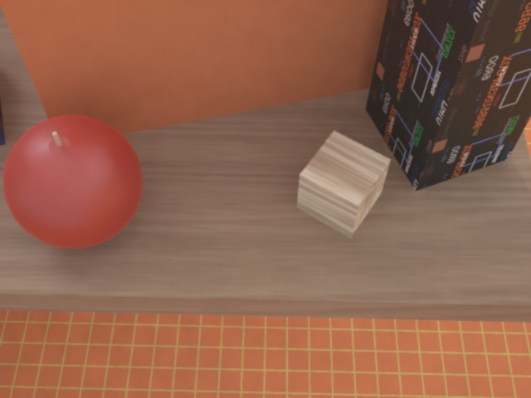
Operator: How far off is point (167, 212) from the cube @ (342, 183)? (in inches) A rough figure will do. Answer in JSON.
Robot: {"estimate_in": 5}
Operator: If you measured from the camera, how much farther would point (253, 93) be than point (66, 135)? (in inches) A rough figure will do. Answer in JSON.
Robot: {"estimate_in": 4}
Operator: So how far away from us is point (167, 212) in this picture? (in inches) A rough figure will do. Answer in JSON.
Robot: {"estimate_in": 17}
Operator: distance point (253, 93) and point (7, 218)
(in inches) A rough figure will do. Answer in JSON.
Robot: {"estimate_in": 7}
